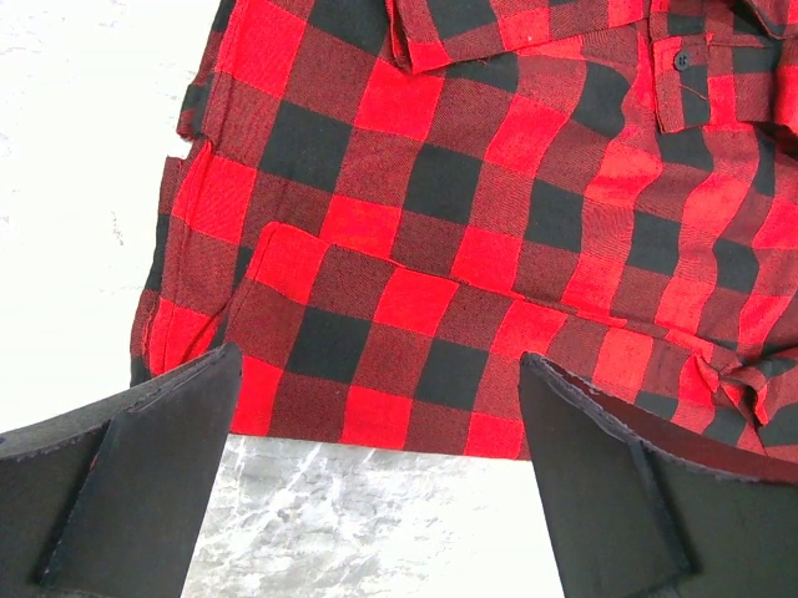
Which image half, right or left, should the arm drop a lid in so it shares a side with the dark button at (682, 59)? right
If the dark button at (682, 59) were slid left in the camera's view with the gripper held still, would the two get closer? yes
